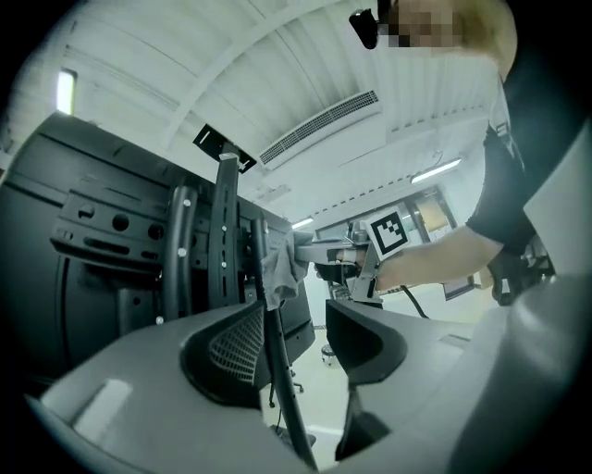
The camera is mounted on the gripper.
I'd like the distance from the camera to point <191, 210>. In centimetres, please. Point <191, 210> sits about 22.0 cm away.
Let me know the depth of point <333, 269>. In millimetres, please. About 258 mm from the camera.
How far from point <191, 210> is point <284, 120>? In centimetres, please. It's about 163.5 cm.
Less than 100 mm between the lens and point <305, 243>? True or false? false
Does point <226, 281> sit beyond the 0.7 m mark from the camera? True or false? false
